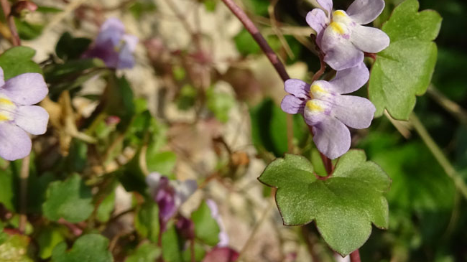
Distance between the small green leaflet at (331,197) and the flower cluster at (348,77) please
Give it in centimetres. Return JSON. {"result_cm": 1.5}
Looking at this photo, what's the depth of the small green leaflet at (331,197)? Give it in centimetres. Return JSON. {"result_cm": 9.5}
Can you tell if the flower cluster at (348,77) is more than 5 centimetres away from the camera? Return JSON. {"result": true}
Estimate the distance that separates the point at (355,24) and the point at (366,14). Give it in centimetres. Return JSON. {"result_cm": 0.2}
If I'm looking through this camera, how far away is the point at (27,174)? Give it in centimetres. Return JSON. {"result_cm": 11.1}
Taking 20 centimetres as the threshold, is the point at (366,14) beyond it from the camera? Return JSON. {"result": false}
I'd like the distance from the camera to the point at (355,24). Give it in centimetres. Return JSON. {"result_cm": 9.7}
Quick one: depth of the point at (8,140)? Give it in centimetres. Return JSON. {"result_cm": 9.2}
